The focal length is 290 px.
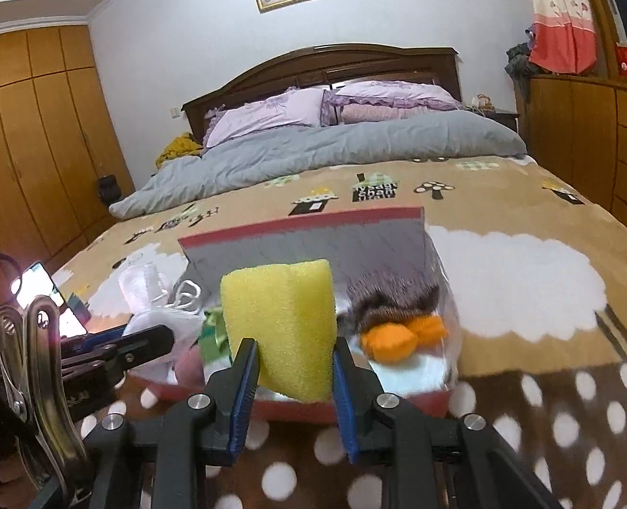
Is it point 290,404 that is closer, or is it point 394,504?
point 394,504

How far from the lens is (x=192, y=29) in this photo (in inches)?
65.93

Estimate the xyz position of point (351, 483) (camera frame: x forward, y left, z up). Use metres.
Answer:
(0.151, -0.029, -0.153)

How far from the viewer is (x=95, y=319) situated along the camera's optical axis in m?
0.398

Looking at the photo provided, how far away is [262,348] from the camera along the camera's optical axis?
0.114 m

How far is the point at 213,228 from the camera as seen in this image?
647mm

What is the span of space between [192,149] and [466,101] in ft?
6.768

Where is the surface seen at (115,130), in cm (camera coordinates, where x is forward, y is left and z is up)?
(220.5, 191.9, 126.3)

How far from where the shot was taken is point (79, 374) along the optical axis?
0.262 feet

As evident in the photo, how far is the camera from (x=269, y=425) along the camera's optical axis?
205 millimetres

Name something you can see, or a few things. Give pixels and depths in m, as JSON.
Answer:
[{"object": "red box", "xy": [304, 225], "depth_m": 0.285}, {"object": "white pouch", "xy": [148, 294], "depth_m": 0.170}, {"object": "yellow sponge", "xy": [280, 327], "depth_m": 0.109}, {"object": "blanket", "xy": [411, 142], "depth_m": 0.817}, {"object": "knit", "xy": [392, 296], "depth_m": 0.219}]

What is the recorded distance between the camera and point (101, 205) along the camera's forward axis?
6.811 ft

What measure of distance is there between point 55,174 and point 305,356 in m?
2.602

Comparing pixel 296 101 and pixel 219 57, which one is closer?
pixel 296 101

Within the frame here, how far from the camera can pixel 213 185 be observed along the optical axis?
38.80 inches

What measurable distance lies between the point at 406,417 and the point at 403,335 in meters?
0.132

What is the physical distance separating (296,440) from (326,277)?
0.153 meters

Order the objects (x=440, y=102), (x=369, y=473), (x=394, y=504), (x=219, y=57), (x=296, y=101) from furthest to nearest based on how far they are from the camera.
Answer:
(x=219, y=57), (x=296, y=101), (x=440, y=102), (x=369, y=473), (x=394, y=504)
